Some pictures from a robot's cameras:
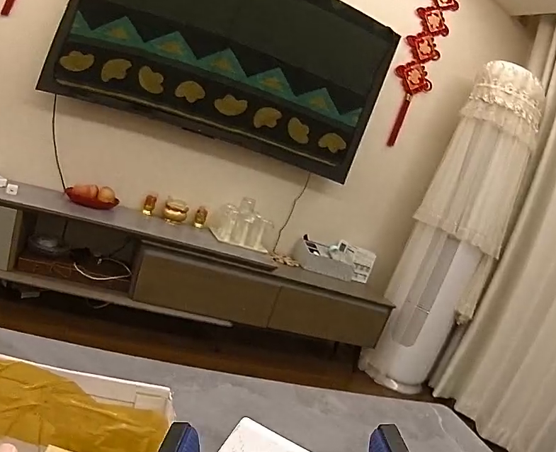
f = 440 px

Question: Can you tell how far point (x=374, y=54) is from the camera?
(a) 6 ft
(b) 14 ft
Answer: a

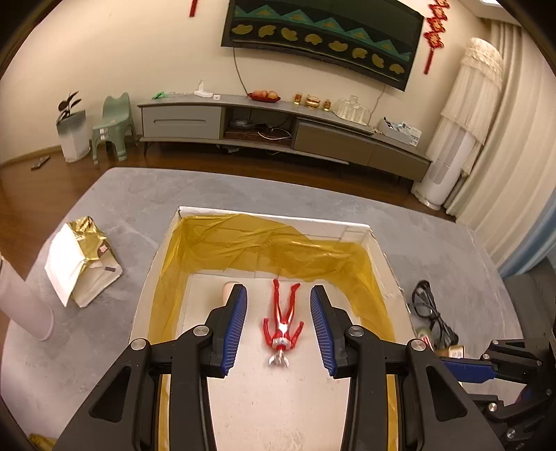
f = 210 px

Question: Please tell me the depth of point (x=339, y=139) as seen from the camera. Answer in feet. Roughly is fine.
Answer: 4 ft

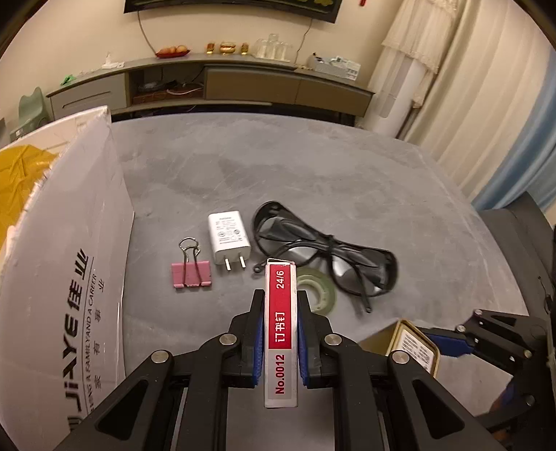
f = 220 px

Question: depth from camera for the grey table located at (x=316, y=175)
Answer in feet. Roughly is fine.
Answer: 1 ft

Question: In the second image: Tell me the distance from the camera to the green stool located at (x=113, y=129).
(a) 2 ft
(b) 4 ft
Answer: b

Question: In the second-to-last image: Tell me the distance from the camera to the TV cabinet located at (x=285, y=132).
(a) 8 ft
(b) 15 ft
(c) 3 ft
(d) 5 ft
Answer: d

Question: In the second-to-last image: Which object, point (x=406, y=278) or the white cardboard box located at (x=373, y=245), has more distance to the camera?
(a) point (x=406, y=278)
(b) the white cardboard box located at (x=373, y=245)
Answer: a

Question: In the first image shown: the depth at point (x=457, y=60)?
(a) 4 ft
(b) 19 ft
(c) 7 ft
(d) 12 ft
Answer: c

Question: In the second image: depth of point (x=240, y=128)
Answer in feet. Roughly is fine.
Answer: 4 ft

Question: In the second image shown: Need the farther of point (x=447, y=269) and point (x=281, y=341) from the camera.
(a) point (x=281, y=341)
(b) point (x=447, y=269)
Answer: b

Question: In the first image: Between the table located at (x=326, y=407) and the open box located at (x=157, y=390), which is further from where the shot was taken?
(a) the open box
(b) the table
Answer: b

